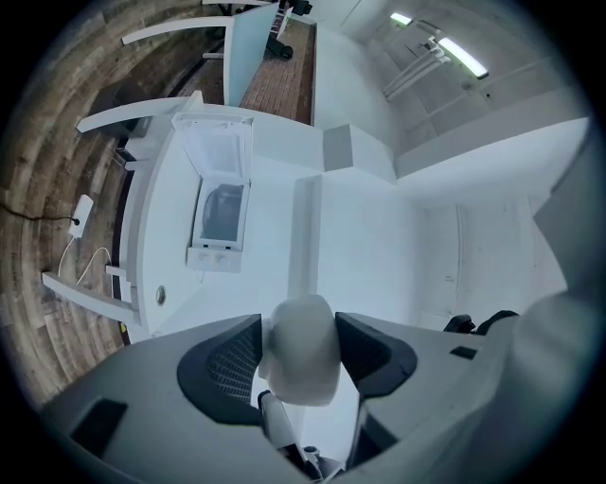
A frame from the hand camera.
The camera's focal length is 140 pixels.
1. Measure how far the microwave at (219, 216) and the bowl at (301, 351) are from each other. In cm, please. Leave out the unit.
65.8
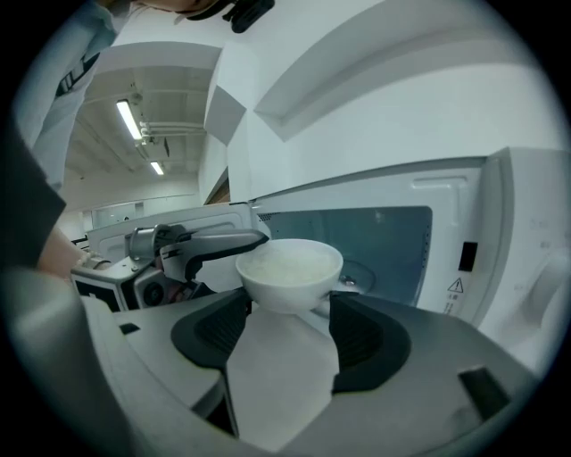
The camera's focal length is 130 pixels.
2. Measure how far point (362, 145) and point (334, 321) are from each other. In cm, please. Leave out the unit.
42.8
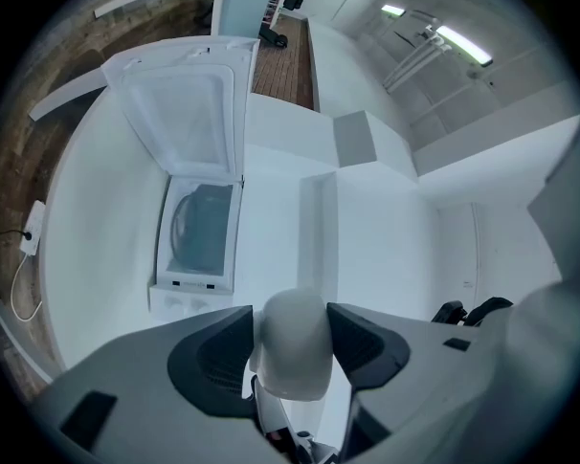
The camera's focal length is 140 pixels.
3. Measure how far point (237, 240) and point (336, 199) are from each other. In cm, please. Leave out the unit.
52.3
